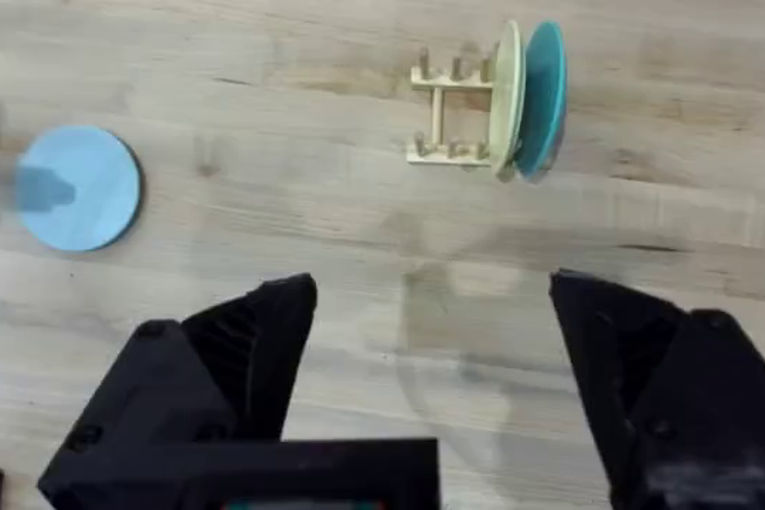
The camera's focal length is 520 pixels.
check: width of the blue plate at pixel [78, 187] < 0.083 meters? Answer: No
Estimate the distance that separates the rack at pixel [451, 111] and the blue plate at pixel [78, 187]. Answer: Around 0.346 meters
